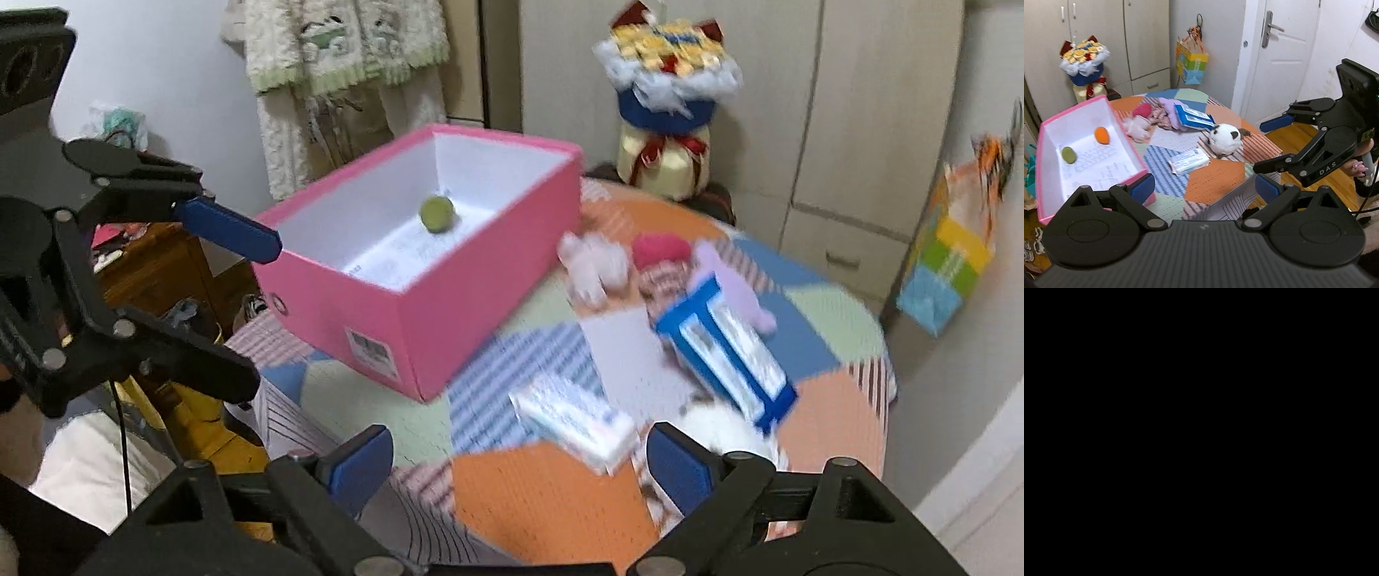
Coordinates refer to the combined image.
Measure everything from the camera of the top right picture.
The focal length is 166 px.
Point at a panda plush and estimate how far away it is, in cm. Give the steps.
Location: (1225, 142)
Edges: (1213, 152), (1236, 127)
Size in pixels = √((1236 - 1213)² + (152 - 127)²) = 34 px
Actual size ≈ 7.8 cm
Depth = focal length × actual size / size in pixels = 166 × 7.8 / 34 = 38.1 cm
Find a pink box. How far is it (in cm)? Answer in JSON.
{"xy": [1121, 147], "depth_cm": 38.3}
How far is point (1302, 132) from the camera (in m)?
1.530
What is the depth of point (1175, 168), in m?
0.339
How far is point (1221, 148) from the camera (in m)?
0.369
